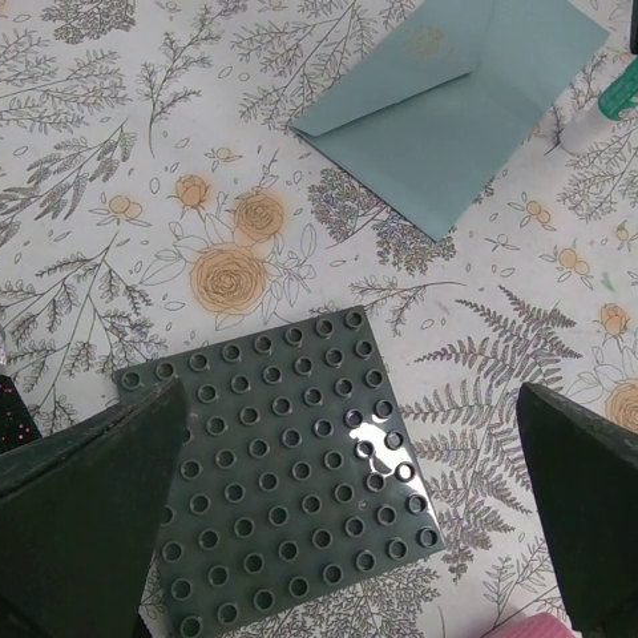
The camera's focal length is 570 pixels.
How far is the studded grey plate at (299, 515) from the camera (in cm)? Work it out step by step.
Physical size: about 12.5 cm
Edges: (238, 340), (311, 598)
Apparent size = sqrt((311 - 238)^2 + (598 - 340)^2) = 268 px
Depth = focal length * physical size / apparent size = 570 * 12.5 / 268 = 26.6 cm
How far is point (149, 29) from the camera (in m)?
0.342
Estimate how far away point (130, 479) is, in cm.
11.5
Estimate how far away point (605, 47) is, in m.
0.398
